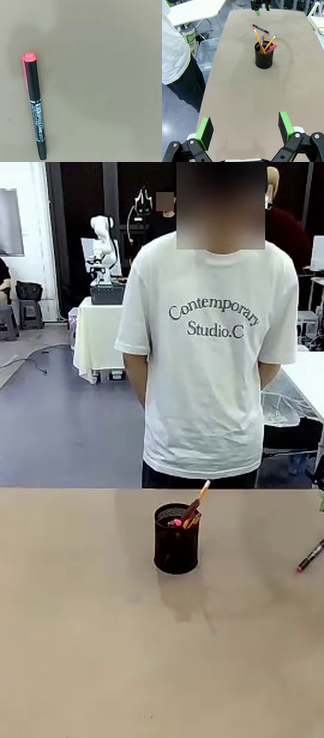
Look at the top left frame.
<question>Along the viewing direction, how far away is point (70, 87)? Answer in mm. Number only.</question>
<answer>216</answer>
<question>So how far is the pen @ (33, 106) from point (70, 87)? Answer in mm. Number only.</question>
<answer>41</answer>
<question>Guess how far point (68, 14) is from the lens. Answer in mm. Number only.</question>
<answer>184</answer>
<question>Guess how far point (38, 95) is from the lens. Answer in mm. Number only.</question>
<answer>211</answer>
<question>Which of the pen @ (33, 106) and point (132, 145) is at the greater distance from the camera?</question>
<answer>point (132, 145)</answer>
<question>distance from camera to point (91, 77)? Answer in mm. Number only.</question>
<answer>212</answer>
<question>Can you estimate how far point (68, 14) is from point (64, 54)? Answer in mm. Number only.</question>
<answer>37</answer>
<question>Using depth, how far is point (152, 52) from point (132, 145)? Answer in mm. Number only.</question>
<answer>118</answer>
